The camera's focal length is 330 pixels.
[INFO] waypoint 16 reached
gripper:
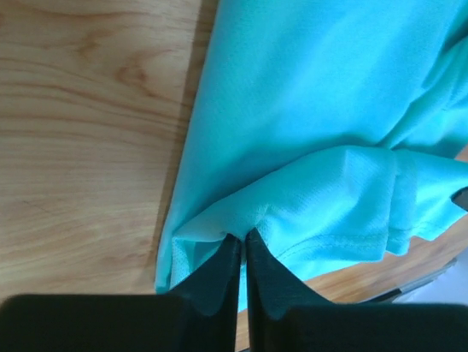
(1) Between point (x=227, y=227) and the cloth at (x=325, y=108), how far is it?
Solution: 7 cm
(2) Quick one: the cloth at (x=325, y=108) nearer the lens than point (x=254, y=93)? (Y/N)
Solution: N
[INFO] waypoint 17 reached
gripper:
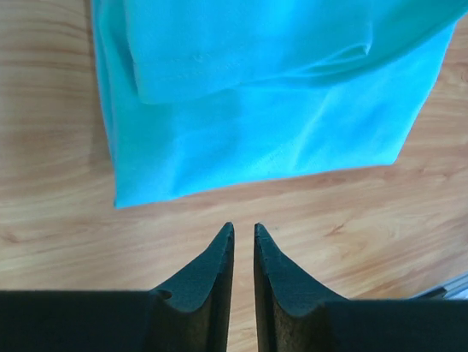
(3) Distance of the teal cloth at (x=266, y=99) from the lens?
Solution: 18 cm
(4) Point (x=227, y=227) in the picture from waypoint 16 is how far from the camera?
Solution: 14 cm
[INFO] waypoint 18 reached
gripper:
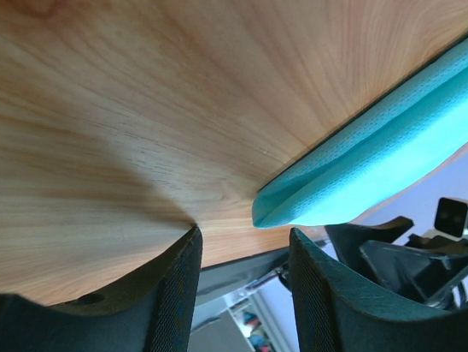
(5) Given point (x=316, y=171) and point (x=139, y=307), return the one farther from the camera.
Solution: point (x=316, y=171)
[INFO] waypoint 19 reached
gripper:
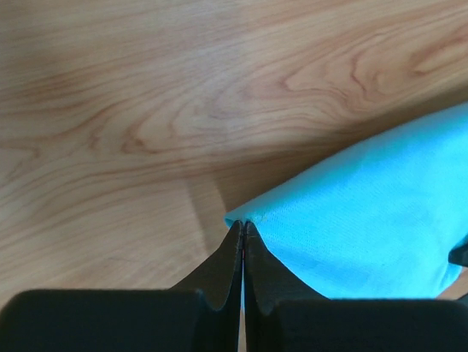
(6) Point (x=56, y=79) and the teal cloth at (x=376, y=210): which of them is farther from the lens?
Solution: the teal cloth at (x=376, y=210)
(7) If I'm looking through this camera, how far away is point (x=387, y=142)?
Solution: 19 cm
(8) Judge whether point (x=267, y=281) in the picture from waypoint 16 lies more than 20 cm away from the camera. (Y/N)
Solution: N
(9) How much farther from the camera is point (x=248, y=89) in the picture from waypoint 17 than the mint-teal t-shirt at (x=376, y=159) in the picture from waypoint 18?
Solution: 5 cm
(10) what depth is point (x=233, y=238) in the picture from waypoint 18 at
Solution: 21 cm
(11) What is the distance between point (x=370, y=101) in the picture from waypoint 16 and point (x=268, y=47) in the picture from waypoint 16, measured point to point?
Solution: 7 cm
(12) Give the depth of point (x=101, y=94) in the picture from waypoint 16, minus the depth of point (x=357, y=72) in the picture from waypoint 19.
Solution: -6 cm
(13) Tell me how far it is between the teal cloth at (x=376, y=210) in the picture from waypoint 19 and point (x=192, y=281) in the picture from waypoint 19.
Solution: 16 cm
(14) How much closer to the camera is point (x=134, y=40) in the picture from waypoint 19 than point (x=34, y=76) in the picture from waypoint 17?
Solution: 2 cm
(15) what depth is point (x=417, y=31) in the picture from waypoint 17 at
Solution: 17 cm
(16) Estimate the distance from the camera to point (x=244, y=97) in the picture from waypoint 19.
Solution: 15 cm
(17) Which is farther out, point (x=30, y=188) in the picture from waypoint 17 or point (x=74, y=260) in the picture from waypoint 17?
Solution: point (x=74, y=260) in the picture from waypoint 17
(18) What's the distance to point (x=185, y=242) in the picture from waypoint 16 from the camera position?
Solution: 16 cm
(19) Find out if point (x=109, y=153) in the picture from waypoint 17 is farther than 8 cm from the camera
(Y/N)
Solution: Y
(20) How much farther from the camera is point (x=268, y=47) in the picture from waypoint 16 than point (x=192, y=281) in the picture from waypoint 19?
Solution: 3 cm
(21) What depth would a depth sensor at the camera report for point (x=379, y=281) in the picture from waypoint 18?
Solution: 30 cm
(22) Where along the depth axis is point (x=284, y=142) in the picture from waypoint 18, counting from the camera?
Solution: 12 cm
